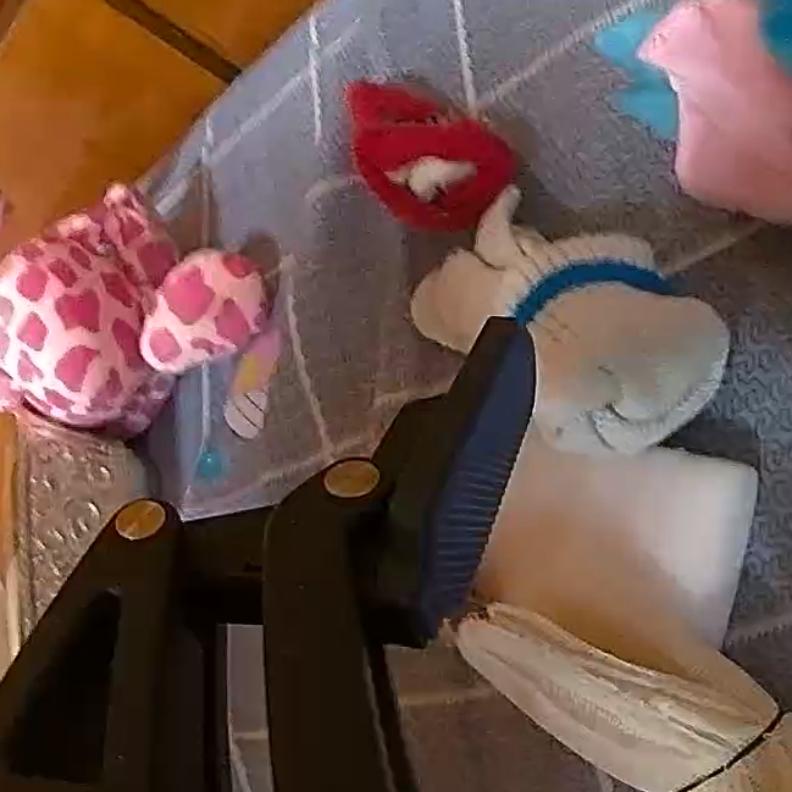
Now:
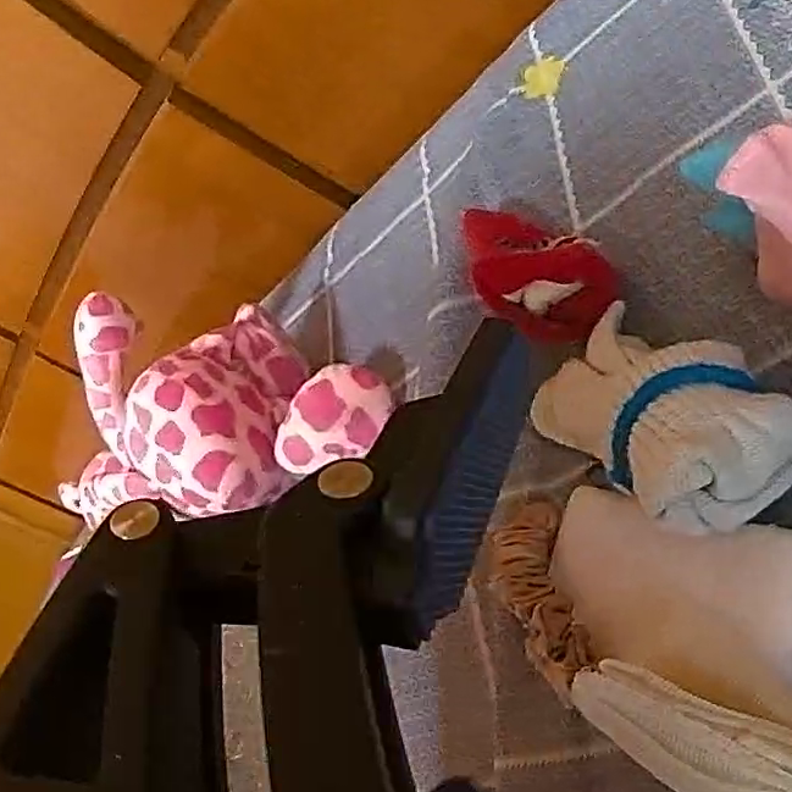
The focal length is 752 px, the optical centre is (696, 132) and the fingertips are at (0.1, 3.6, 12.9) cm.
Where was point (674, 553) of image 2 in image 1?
[568, 476]
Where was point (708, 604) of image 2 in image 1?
[607, 537]
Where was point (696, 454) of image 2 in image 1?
[600, 365]
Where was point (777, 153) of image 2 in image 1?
[712, 23]
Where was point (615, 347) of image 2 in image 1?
[508, 237]
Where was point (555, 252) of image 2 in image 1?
[446, 128]
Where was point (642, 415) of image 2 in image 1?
[539, 315]
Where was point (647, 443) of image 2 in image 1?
[545, 350]
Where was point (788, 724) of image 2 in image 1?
[705, 683]
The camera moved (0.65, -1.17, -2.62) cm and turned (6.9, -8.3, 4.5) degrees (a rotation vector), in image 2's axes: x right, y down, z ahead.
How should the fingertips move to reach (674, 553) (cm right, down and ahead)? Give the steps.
Match in image 1: (568, 476)
Lens distortion: too large to triangulate
Depth ≈ 19.5 cm
Right of the camera ≈ -0.6 cm
Down from the camera ≈ 12.3 cm
Offset = (right, down, depth) − fingertips = (-0.6, 12.3, 19.5) − (0.1, 3.6, 12.9) = (-0.7, 8.7, 6.6) cm
Between the fingers? no
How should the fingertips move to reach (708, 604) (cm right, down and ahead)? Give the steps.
Match in image 1: (607, 537)
Lens distortion: too large to triangulate
Depth ≈ 18.0 cm
Right of the camera ≈ 0.3 cm
Down from the camera ≈ 13.2 cm
Offset = (right, down, depth) − fingertips = (0.3, 13.2, 18.0) − (0.1, 3.6, 12.9) = (0.2, 9.6, 5.1) cm
Between the fingers? no
